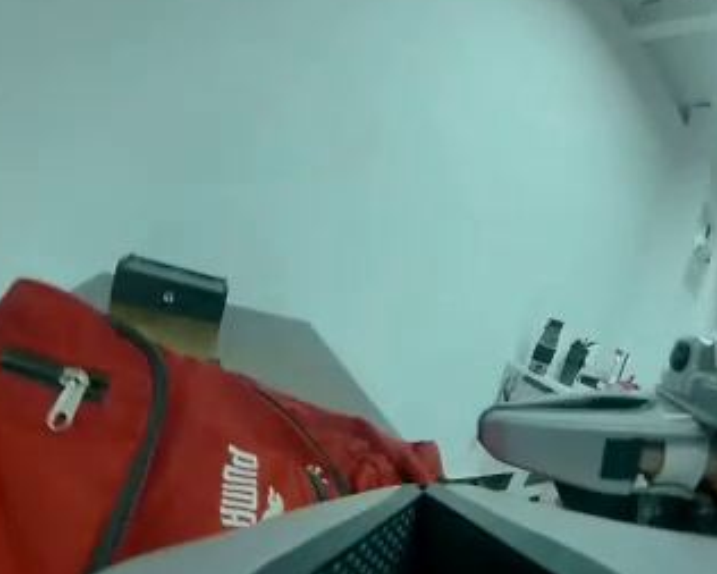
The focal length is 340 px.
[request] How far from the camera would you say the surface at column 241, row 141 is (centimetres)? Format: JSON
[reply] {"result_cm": 87.1}
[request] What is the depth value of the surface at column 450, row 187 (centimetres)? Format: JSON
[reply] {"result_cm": 112.6}
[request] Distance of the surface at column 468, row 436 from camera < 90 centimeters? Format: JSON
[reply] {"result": false}
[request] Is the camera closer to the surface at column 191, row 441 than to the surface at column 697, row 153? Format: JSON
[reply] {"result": true}
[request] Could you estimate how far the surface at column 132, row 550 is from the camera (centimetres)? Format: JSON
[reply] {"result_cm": 12.3}
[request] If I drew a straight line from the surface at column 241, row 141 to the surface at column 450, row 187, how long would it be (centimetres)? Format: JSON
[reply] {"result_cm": 66.7}
